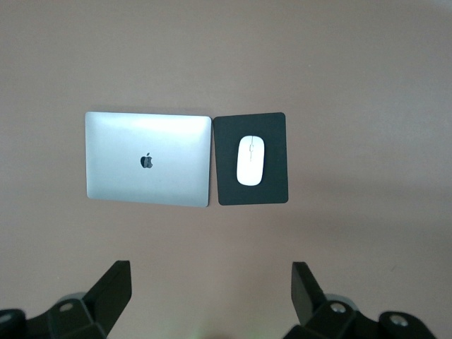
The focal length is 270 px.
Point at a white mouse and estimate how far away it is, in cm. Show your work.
Pixel: (251, 148)
Opposite edges: (249, 185), (252, 136)
Apparent size = √((252 - 249)² + (185 - 136)²) = 49 px
Actual size ≈ 11.3 cm
Distance from the camera = focal length · actual size / apparent size = 270 · 11.3 / 49 = 62.3 cm
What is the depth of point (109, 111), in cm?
65.1
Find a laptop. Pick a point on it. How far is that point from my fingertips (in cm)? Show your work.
Where the fingertips would meet: at (211, 276), depth ≈ 16.4 cm
Laptop: at (146, 158), depth ≈ 65.1 cm
Forward = object depth - fingertip depth = 65.1 - 16.4 = 48.7 cm
Right of the fingertips ≈ -18.4 cm
Down from the fingertips ≈ -9.6 cm
Straight-line distance = √(forward² + right² + down²) = √(48.7² + (-18.4)² + (-9.6)²) = 52.9 cm
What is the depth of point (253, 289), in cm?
67.5
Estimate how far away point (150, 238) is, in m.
0.68
